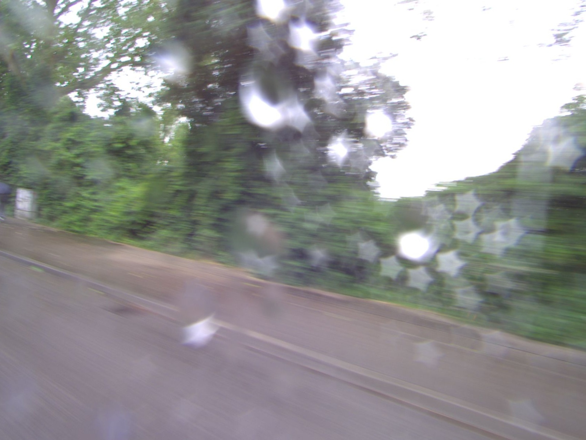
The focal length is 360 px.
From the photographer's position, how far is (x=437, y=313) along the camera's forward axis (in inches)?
292

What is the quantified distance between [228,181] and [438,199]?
611 centimetres

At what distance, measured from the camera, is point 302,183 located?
953cm

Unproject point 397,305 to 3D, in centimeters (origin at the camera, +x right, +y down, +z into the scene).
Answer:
(225, 177, 766)

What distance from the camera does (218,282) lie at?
26.0 feet

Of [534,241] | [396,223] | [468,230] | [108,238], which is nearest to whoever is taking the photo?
[534,241]

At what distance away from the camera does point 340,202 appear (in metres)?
9.35

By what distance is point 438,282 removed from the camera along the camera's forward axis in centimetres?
774

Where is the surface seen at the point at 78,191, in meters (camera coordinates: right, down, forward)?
(-8.74, -1.12, 14.97)

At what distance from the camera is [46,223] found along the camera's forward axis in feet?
52.7

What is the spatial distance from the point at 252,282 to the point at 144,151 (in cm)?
1191

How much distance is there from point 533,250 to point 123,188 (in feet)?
48.2

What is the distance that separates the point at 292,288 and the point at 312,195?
2.45 m

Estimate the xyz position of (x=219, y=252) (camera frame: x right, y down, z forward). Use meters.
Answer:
(-2.26, 0.97, 11.17)

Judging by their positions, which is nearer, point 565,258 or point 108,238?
point 565,258

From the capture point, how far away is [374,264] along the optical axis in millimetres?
9009

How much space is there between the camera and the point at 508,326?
21.9ft

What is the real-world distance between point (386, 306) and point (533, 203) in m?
3.35

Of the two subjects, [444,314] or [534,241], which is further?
[444,314]

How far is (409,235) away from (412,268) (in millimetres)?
711

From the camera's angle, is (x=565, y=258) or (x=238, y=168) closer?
(x=565, y=258)

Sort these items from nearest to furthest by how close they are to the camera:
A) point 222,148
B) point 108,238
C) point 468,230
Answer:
1. point 468,230
2. point 222,148
3. point 108,238

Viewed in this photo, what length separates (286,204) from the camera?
9875mm
